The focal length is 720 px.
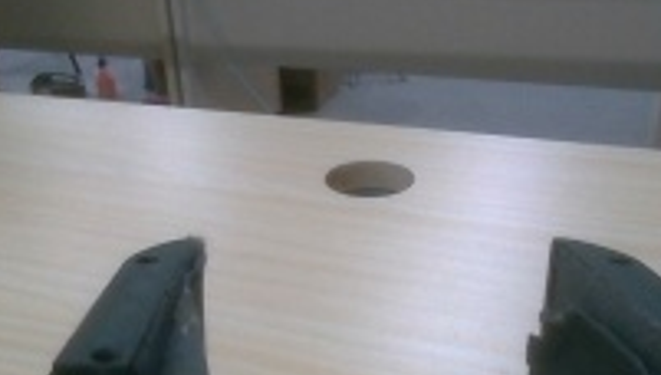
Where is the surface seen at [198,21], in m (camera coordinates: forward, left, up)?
(1.798, 0.327, 0.409)

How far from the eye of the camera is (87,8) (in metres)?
1.83

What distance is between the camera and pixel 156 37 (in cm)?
179.5

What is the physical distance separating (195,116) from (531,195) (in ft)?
0.81

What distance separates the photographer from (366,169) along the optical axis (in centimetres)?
41.6

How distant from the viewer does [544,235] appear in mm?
337

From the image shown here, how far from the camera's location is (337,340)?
0.27m

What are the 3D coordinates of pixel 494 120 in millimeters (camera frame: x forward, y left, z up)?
(2330, -525, 212)

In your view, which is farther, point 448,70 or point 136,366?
point 448,70

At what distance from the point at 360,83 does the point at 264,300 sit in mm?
2464

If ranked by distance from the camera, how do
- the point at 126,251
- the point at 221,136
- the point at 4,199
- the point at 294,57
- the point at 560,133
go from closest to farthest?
1. the point at 126,251
2. the point at 4,199
3. the point at 221,136
4. the point at 294,57
5. the point at 560,133

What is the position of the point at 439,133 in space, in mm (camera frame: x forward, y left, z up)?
(461, -69, 34)

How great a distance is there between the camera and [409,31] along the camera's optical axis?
164.3cm

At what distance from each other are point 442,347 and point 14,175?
290mm

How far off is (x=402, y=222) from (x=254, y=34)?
1.49 metres

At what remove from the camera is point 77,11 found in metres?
1.85

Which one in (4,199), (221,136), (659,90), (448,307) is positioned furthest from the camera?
(659,90)

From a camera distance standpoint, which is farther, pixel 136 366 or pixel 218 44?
pixel 218 44

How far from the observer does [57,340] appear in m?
0.27

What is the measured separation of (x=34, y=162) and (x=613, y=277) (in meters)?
0.42

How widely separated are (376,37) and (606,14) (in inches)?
19.32

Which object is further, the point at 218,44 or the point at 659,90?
the point at 218,44

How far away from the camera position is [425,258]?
32.2 cm
